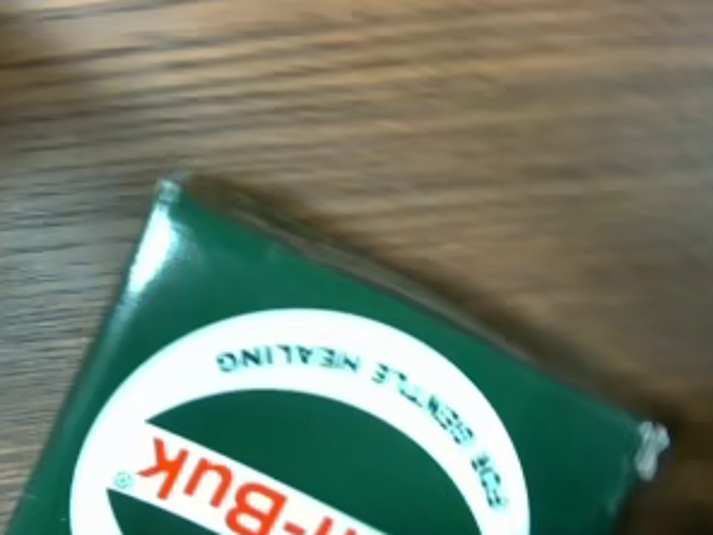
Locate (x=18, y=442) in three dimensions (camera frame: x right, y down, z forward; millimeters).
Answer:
(-51, 27, 117)

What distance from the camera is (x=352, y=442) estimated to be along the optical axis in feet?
0.293

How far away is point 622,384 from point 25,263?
9.1 centimetres

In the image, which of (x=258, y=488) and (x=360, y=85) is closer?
(x=258, y=488)

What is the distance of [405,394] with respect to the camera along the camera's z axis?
90 millimetres

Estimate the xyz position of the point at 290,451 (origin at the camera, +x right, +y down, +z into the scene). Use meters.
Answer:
(-0.008, 0.021, 0.089)

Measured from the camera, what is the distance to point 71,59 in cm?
11.2

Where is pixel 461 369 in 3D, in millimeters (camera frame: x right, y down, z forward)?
(12, 12, 90)

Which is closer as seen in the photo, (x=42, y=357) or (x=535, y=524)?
(x=535, y=524)

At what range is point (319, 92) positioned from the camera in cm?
11.3

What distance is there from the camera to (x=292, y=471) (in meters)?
0.089

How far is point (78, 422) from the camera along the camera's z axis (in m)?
0.090

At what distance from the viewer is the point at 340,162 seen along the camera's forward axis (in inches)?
4.49

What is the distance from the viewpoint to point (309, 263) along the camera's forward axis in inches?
3.58

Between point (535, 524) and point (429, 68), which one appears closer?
point (535, 524)

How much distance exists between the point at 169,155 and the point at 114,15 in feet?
0.068

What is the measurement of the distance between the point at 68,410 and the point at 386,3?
69mm

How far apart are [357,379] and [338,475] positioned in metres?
0.011

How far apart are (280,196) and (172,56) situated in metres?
0.025

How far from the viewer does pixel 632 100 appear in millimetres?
115
